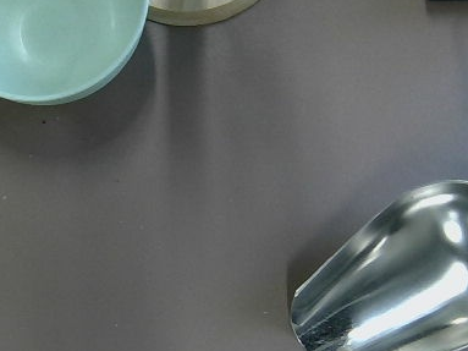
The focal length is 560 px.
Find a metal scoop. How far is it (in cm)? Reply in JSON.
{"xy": [440, 272], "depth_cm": 34.6}
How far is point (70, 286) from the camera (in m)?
0.38
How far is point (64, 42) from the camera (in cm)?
38.2
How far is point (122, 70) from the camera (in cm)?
39.0
